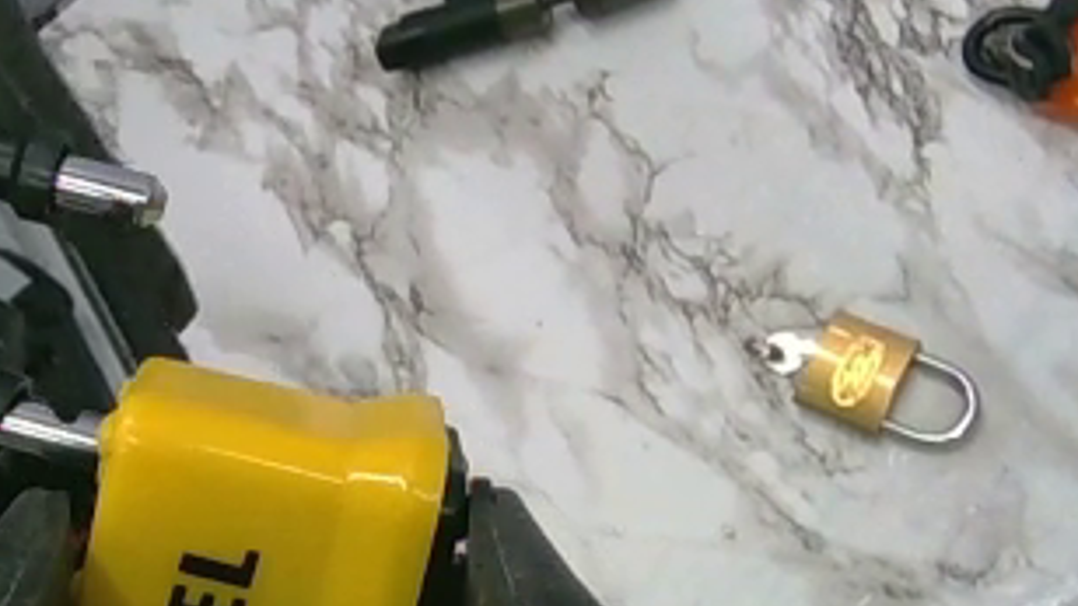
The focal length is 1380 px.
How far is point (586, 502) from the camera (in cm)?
51.8
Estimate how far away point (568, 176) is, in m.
0.57
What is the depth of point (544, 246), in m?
0.56
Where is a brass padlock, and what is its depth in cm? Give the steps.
Pixel: (848, 369)
Edges: (769, 332), (975, 422)
Span in the image = √((975 - 769)² + (422 - 332)²) = 225 px
Real span ≈ 7.6 cm
Distance = focal length × real span / span in the image = 1380 × 7.6 / 225 = 46.6 cm
